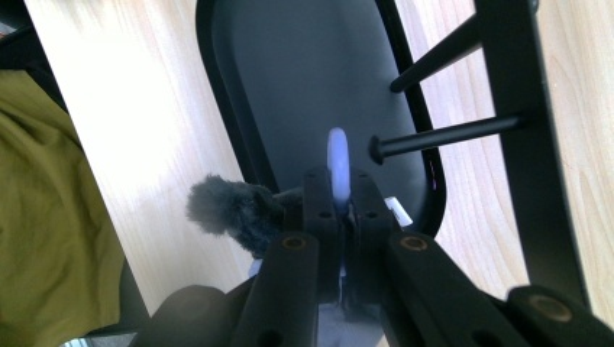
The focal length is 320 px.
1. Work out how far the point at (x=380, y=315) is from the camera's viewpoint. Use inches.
3.1 in
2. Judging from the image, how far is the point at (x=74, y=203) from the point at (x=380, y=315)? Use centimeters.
38.8 cm
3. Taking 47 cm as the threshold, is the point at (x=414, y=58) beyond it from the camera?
nope
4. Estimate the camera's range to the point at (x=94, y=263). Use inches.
14.7 in
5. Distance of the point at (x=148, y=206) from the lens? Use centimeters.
30.4 cm
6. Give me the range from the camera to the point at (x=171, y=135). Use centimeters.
28.9 cm
